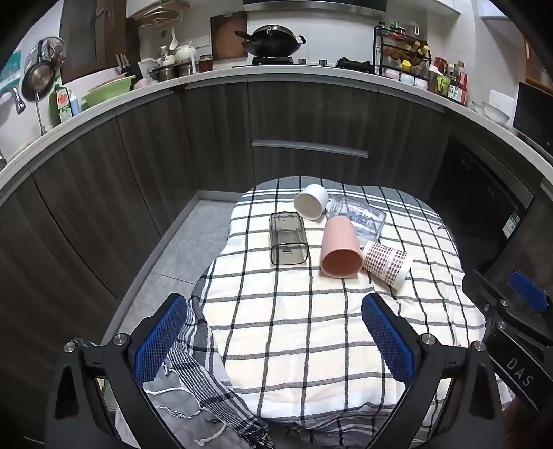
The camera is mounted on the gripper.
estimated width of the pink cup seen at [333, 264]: 6.5 centimeters
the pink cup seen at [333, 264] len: 11.9 centimeters
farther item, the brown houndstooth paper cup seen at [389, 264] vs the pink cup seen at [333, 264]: the pink cup
